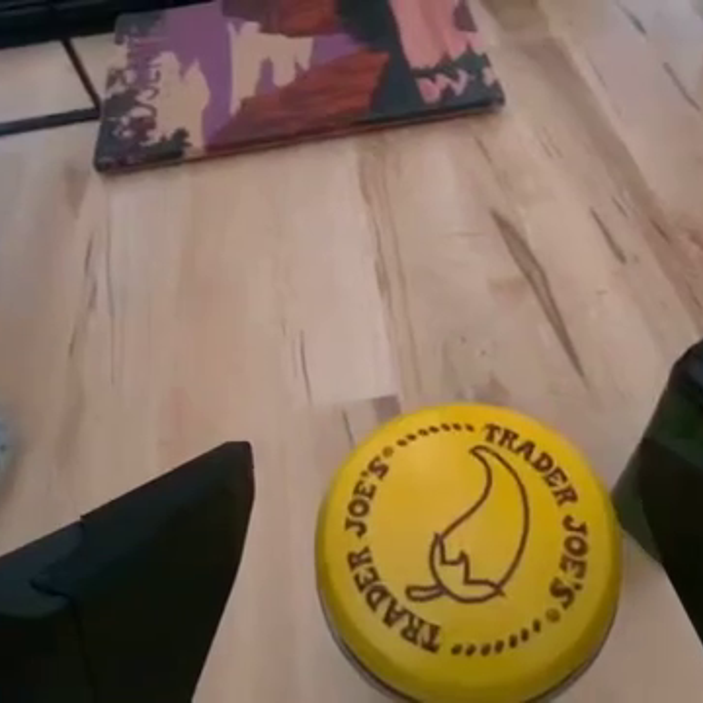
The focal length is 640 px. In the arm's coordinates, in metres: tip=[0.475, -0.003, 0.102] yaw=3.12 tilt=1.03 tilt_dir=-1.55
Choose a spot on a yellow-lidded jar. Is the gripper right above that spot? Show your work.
Yellow-lidded jar: at (467, 549)
Spot straight below the gripper: (456, 468)
Offset right in the image ≈ 0.001 m
Offset up in the image ≈ -0.018 m
Image right, in the arm's axes = (cos(yaw), sin(yaw)) = (cos(3.12), sin(3.12)) = (-1.000, 0.022)
Image up, in the arm's axes = (-sin(yaw), cos(yaw)) = (-0.022, -1.000)
Move = offset right × image right + offset up × image up = 0.001 × (-1.000, 0.022) + (-0.018) × (-0.022, -1.000) = (-0.001, 0.018) m
Target = tip + move = (0.475, -0.003) + (-0.001, 0.018) = (0.474, 0.015) m
Distance to move = √((-0.001)² + 0.018²) = 0.018 m
Lined up (within 0.02 m)? 0.018 < 0.02, so yes
